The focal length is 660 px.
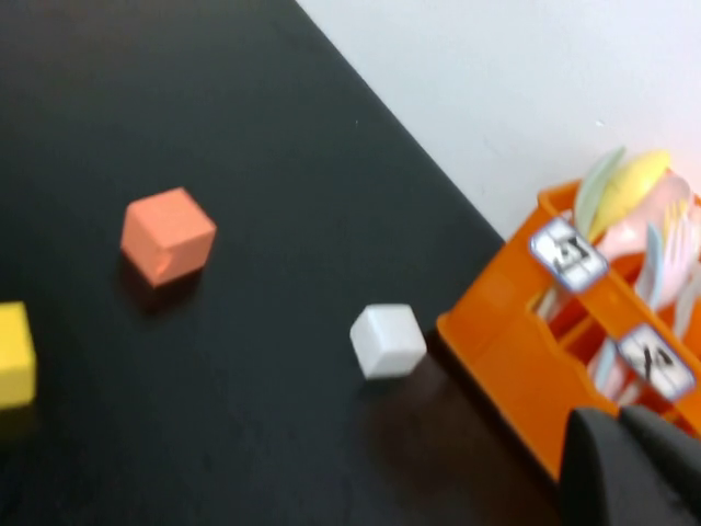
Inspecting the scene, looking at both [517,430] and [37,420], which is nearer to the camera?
[37,420]

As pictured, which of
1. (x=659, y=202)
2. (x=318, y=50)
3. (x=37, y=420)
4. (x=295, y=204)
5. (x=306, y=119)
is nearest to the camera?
(x=37, y=420)

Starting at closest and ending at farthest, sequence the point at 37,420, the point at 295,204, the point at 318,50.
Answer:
the point at 37,420 → the point at 295,204 → the point at 318,50

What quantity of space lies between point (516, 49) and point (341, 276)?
8.78 inches

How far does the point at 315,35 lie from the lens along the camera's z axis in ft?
2.067

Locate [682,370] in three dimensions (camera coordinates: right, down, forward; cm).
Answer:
(16.7, 4.7, 33.4)

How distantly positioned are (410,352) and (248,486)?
5.04 inches

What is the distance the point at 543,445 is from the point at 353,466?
0.130 meters

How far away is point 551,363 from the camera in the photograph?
401mm

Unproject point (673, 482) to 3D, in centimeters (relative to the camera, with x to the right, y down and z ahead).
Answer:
(4.4, 2.8, 9.1)

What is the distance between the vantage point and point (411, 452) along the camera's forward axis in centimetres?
39.1

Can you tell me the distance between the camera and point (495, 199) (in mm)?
555

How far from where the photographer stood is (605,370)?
15.12 inches

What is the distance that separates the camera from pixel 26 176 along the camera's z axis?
0.397m

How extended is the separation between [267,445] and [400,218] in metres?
0.225

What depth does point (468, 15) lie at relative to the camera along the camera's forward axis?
52.8cm

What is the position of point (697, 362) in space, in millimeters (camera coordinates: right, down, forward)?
(171, 42, 329)

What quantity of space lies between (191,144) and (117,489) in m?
0.250

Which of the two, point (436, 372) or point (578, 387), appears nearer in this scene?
point (578, 387)

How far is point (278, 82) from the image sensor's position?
55.9cm

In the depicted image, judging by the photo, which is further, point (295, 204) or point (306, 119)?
point (306, 119)

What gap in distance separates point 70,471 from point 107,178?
19.1 centimetres

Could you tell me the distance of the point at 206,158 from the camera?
1.537 ft
